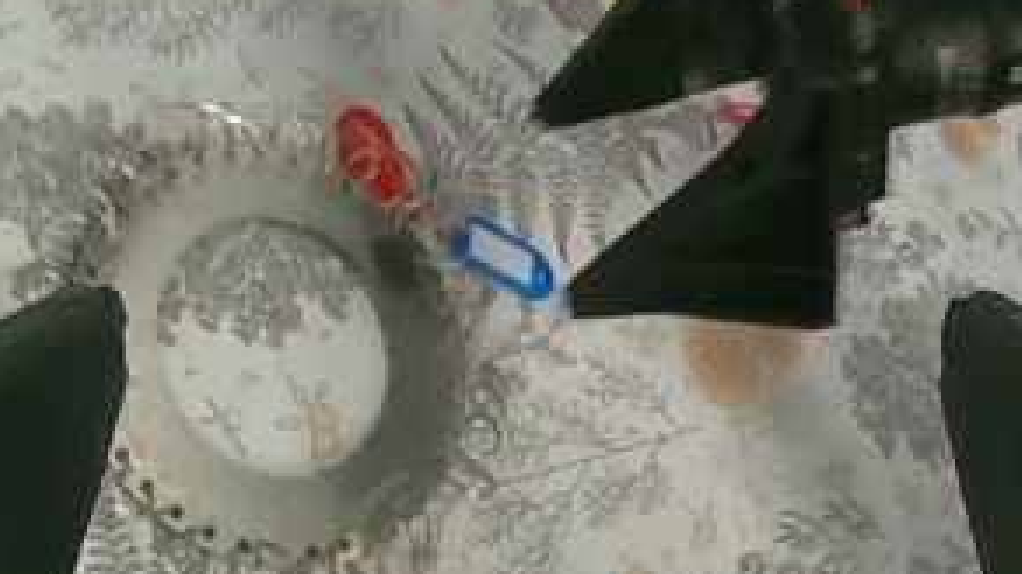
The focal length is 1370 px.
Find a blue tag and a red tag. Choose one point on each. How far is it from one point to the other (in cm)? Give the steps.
Blue tag: at (484, 243), depth ~ 51.2 cm
Red tag: at (365, 138), depth ~ 49.7 cm
Gap in the image plane ~ 5.8 cm
Depth gap = 51.2 - 49.7 = 1.5 cm
Straight-line distance = sqrt(gap in the image plane**2 + depth gap**2) = sqrt(5.8**2 + 1.5**2) = 6.0 cm
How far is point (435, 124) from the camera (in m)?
0.526
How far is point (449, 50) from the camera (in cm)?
54.7
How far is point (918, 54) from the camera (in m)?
0.386
